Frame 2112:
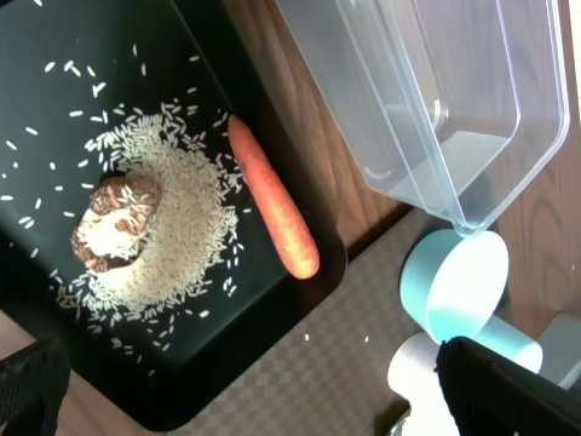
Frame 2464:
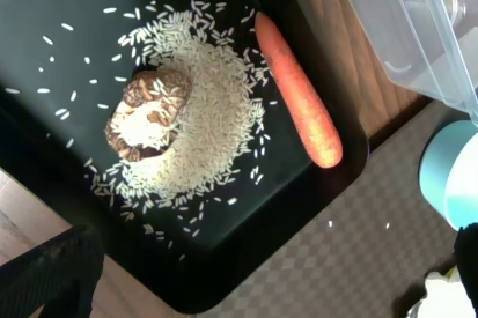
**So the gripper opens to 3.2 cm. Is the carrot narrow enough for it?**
Yes.

